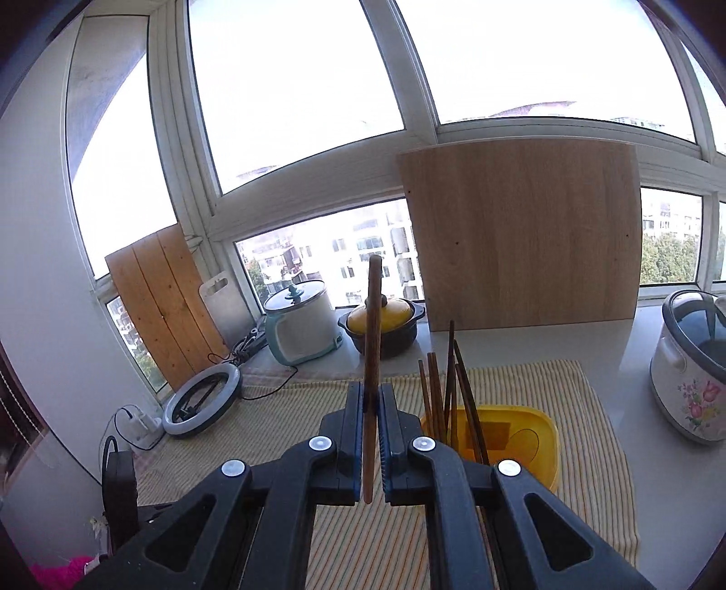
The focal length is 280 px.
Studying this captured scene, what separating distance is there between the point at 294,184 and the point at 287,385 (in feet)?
1.59

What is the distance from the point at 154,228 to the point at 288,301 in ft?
1.79

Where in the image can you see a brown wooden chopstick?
(372, 345)

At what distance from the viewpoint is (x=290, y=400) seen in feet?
1.79

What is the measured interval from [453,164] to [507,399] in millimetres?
448

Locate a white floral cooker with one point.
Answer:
(689, 386)

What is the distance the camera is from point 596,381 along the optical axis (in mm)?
363

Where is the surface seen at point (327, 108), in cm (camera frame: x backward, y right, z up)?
(-53.6, -9.2, 49.9)

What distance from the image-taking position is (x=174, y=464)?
418 mm

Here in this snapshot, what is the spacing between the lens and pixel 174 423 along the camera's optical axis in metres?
0.52

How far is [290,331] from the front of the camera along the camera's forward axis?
0.62 meters

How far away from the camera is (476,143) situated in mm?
439

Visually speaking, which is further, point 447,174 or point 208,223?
point 208,223

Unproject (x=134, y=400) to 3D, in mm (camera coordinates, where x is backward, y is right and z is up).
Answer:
(-497, -576, -212)

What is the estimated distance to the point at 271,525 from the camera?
48 mm

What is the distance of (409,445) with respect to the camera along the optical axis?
3.10 inches

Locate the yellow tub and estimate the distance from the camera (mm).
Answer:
(522,436), 241 mm

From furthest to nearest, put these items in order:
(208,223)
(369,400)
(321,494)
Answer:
(208,223), (369,400), (321,494)

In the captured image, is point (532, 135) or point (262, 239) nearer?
point (532, 135)

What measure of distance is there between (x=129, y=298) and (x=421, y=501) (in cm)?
77.4
